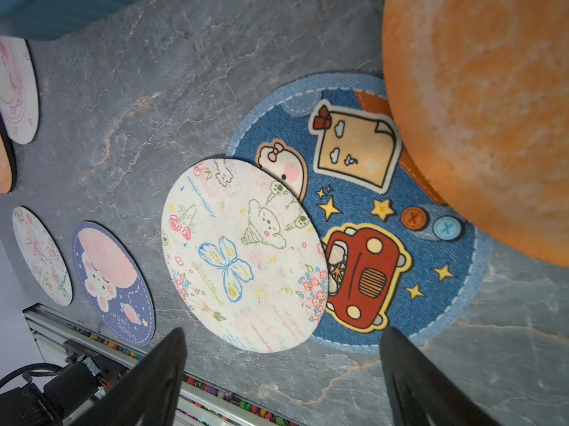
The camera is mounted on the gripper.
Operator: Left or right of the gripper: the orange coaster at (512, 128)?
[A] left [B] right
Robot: [B]
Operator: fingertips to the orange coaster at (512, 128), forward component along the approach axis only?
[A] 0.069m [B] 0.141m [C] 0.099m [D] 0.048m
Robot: [D]
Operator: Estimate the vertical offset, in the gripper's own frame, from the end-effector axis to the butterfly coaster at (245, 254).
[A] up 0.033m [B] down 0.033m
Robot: [B]
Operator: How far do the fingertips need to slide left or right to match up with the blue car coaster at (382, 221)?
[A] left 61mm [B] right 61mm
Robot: [B]
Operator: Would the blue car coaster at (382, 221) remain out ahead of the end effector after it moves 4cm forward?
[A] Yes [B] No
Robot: [A]
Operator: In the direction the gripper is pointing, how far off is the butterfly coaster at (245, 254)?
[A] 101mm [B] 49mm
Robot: [A]
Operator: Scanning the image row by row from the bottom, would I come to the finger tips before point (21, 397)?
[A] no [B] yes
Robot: [A]
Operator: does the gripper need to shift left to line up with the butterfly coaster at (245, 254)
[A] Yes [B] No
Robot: [A]
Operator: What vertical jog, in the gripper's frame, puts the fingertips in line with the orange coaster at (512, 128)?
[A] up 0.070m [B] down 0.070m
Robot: [A]
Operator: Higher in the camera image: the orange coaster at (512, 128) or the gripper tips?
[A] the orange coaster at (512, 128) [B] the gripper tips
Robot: [A]
